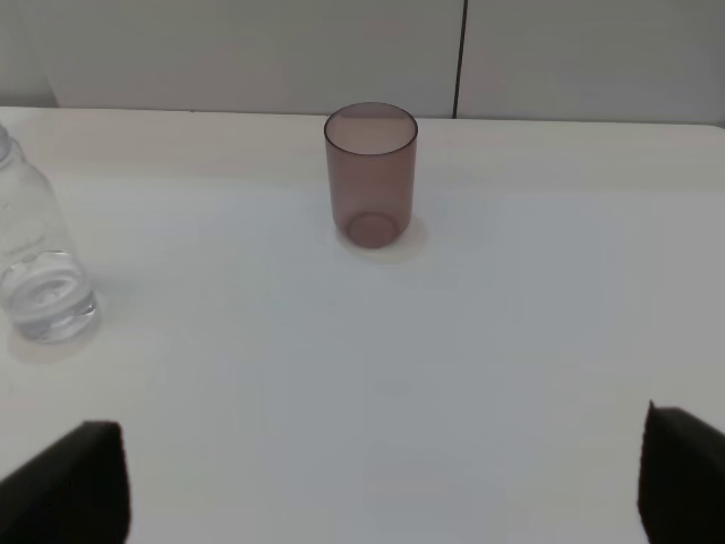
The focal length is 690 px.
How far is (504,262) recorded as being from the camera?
21.58 inches

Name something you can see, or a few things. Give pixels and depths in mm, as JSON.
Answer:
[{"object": "pink cup", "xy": [370, 172], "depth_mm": 500}, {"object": "bottle", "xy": [34, 261], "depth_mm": 451}]

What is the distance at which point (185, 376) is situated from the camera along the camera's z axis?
18.36 inches

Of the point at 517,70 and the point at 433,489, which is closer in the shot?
the point at 433,489

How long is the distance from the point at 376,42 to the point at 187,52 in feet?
0.60

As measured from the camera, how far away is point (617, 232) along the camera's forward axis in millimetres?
575

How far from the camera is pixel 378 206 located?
0.53 m

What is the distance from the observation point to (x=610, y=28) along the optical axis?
633 mm

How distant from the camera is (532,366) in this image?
1.555ft

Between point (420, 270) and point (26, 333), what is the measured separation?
0.944 feet

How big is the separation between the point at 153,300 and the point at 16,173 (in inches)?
5.51

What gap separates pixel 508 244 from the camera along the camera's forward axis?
1.849ft

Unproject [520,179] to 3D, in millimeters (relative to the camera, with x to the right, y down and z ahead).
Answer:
(141, -85, 626)

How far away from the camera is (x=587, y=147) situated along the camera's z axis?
2.172ft

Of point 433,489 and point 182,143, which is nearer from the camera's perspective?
point 433,489

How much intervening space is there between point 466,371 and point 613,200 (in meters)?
0.24

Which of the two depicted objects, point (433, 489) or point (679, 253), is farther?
point (679, 253)

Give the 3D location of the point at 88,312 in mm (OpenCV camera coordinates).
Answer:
(-196, 28, 493)
